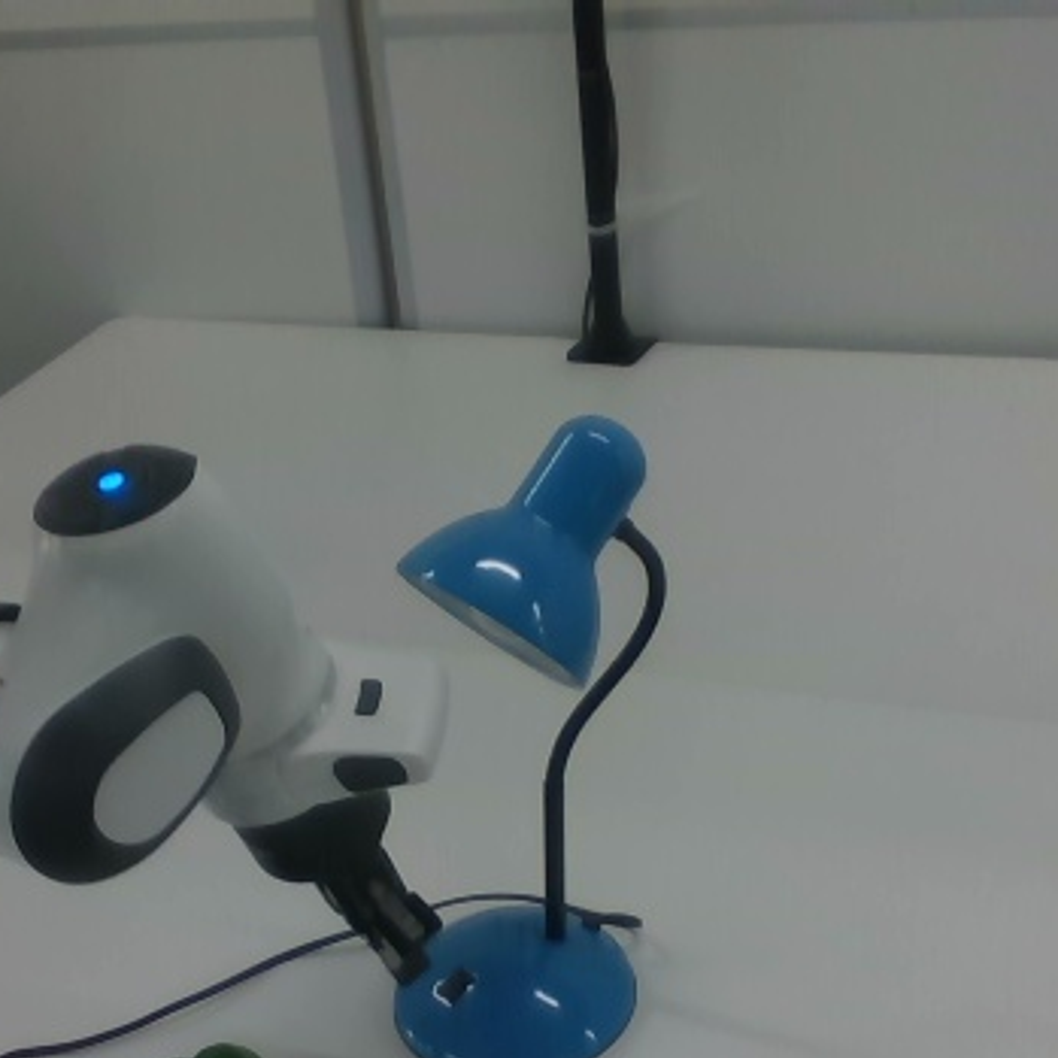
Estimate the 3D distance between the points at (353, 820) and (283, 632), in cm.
11.7
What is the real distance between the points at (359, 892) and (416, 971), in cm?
10.5
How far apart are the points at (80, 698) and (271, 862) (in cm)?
18.6
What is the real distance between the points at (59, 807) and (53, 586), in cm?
8.9
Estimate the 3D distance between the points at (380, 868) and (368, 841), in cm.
1.9
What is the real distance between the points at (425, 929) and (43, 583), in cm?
27.1
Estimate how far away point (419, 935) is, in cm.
89.3
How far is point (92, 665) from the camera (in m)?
0.73
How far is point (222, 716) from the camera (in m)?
0.76
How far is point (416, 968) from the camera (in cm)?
98.0
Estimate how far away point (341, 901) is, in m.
0.91
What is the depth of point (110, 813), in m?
0.73
